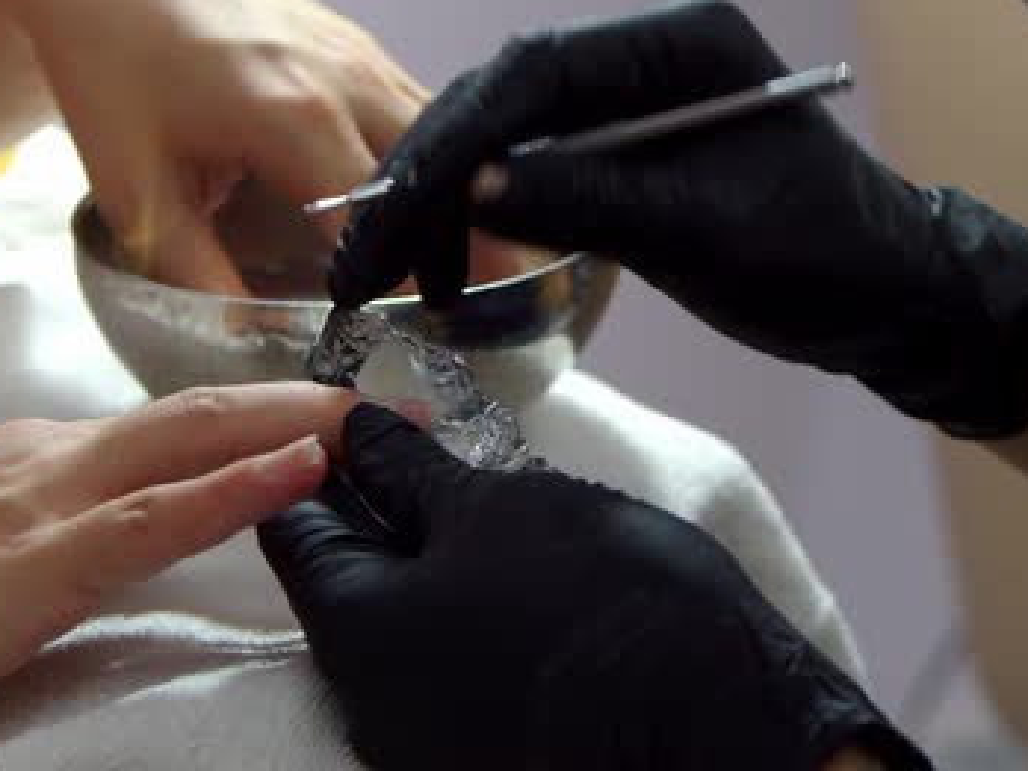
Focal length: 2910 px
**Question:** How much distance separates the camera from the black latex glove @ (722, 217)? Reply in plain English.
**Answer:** The black latex glove @ (722, 217) appears at a camera distance of 70.8cm.

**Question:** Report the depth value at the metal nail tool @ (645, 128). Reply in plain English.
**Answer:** The camera depth at the metal nail tool @ (645, 128) is 69.8cm.

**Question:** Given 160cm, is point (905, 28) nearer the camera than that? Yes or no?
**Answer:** Yes

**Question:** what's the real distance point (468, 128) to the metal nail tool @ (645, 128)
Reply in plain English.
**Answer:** A string stretched from point (468, 128) to the metal nail tool @ (645, 128) would measure 4.3cm.

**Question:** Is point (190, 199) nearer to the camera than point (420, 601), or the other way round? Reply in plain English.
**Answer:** Measured from the camera, the closer of point (420, 601) and point (190, 199) is point (420, 601).

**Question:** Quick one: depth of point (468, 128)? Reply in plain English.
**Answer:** Measured from the camera, point (468, 128) is 69.0cm away.

